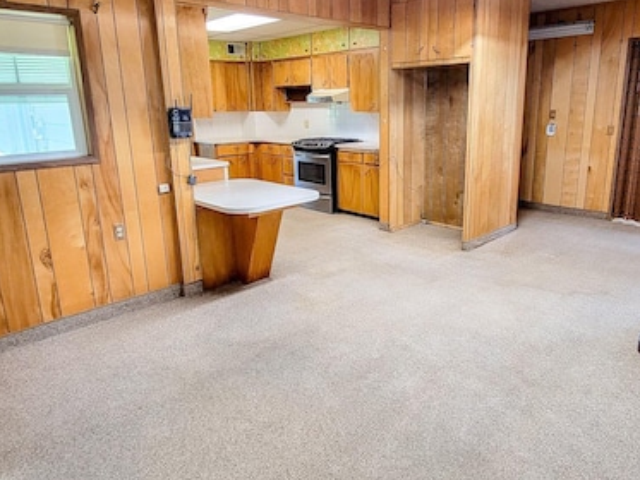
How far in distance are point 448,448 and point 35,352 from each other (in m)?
2.50

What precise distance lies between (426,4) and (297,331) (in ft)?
11.0

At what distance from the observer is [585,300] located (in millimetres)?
3089

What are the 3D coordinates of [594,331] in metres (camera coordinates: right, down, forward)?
(1.78, 0.58, 2.69)

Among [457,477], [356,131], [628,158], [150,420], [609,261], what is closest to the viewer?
[457,477]

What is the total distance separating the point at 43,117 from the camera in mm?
2833

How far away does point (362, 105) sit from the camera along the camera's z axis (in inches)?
208

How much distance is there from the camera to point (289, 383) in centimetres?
241

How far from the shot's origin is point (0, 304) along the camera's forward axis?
9.30ft

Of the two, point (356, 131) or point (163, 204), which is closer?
point (163, 204)

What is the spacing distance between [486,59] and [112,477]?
13.4 ft

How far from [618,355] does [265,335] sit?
7.03ft

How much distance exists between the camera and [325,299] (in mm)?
3360

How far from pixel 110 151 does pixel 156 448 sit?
1.94 metres

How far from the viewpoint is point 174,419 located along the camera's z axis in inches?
86.6

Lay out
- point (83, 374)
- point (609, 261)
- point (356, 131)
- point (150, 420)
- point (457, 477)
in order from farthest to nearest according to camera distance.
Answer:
point (356, 131)
point (609, 261)
point (83, 374)
point (150, 420)
point (457, 477)

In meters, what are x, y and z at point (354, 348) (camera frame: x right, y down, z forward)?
(0.23, 0.65, 2.69)

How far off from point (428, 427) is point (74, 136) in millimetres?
2789

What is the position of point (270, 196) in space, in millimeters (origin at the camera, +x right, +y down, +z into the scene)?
(-365, -358, 3364)

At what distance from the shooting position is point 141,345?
287 cm

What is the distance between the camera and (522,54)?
422 centimetres

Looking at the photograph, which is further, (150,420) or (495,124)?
(495,124)

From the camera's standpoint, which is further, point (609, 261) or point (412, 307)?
point (609, 261)
